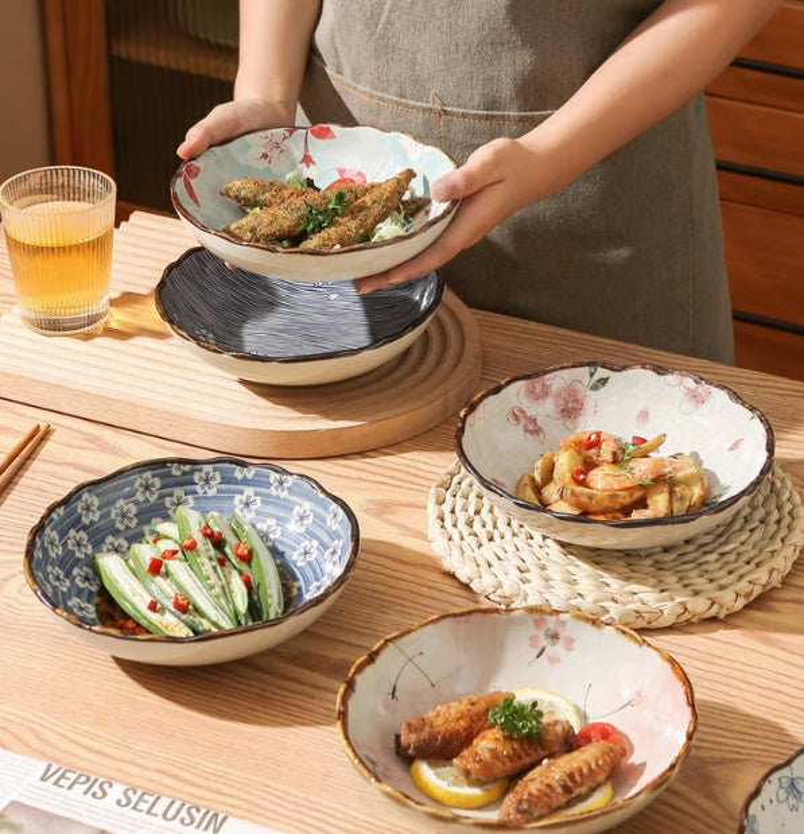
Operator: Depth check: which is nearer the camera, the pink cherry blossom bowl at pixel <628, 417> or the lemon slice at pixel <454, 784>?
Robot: lemon slice
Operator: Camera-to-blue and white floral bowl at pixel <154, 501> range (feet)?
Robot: 4.2
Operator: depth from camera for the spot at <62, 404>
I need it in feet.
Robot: 4.6
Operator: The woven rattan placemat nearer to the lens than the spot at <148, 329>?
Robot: yes
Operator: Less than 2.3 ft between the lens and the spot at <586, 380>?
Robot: no
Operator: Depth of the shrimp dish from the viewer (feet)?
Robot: 4.1
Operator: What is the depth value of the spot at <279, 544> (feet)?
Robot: 4.1
